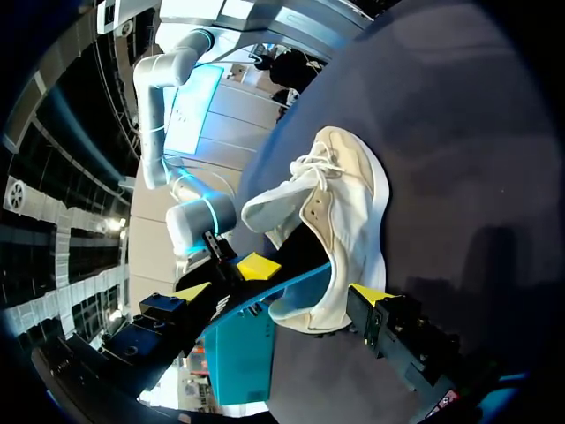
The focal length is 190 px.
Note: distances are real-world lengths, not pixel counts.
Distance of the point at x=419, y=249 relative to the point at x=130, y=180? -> Approximately 7.121 m.
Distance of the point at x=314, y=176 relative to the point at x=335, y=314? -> Approximately 0.141 m.
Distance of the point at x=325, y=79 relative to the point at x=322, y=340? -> Approximately 0.583 m.
